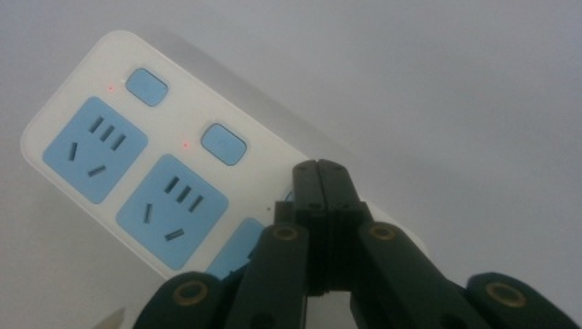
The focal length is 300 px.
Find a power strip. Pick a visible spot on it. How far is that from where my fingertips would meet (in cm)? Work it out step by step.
Where the fingertips would meet: at (314, 181), depth ≈ 11.2 cm
Power strip: at (172, 167), depth ≈ 11.9 cm
Ahead = object depth - fingertip depth = 11.9 - 11.2 = 0.7 cm
Right of the fingertips ≈ -5.6 cm
Down from the fingertips ≈ -0.5 cm
Straight-line distance = sqrt(ahead^2 + right^2 + down^2) = sqrt(0.7^2 + (-5.6)^2 + (-0.5)^2) = 5.7 cm
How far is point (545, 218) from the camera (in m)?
0.138
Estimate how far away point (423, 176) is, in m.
0.143
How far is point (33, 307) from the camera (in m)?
0.144
